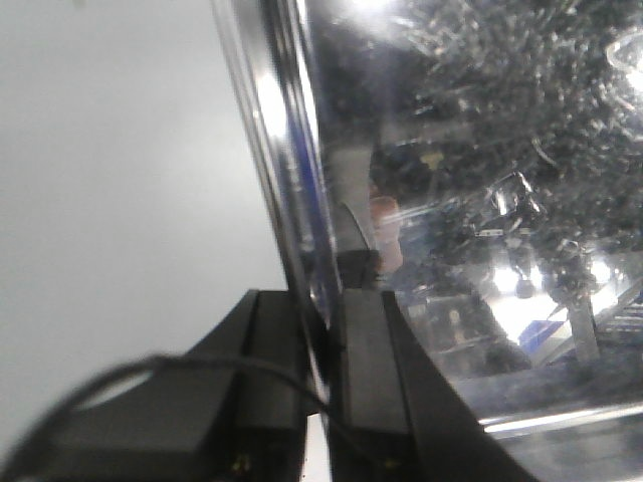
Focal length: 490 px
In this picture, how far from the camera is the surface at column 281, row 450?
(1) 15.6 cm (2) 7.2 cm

2

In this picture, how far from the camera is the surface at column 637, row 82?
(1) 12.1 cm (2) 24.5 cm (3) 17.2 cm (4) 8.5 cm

3

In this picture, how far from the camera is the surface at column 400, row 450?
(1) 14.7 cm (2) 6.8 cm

2

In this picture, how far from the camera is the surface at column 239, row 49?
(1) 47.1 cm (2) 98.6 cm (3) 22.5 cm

3

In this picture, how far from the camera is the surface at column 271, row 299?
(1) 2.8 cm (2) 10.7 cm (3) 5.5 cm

2

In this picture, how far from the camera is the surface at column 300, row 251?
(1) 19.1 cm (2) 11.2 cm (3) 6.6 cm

2

